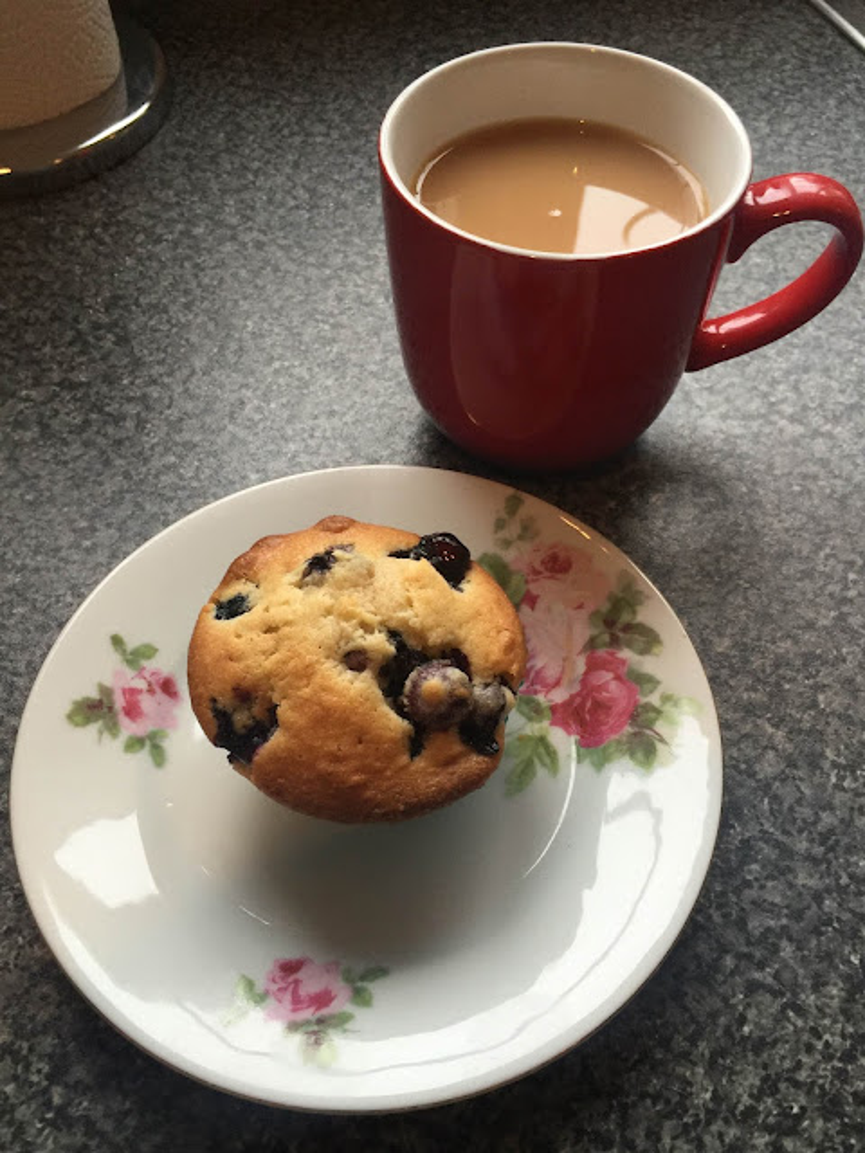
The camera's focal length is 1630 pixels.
So how far is the surface at (561, 735) from the surface at (148, 624)? Round it. Use a full sentence.
A string stretched from the surface at (561, 735) to the surface at (148, 624) would measure 10 cm.
Find the real distance, not the image one, between the mug rim at (541, 253) and the floral patterned plate at (397, 899). Round it. Use a full sentence.
A string stretched from the mug rim at (541, 253) to the floral patterned plate at (397, 899) would measure 15 cm.
Distance of the surface at (42, 503) relative to the blueberry muffin at (359, 669)? Round it. Use a full sentence.
The vector from the blueberry muffin at (359, 669) to the surface at (42, 503) has a length of 13 cm.
Give the range difference of the surface at (42, 503) relative to the mug rim at (541, 253). Round it. Use a full sentence.
The depth offset of the surface at (42, 503) relative to the mug rim at (541, 253) is 7 cm.
Need depth of the floral patterned plate at (397, 899) from the camera. Round it. Use a full sentence.
As far as I can tell, the floral patterned plate at (397, 899) is 37 cm from the camera.
Tell me the distance from the viewpoint to the blueberry muffin at (359, 669). Round it. Use a full sentence.
The range from the camera to the blueberry muffin at (359, 669) is 36 cm.
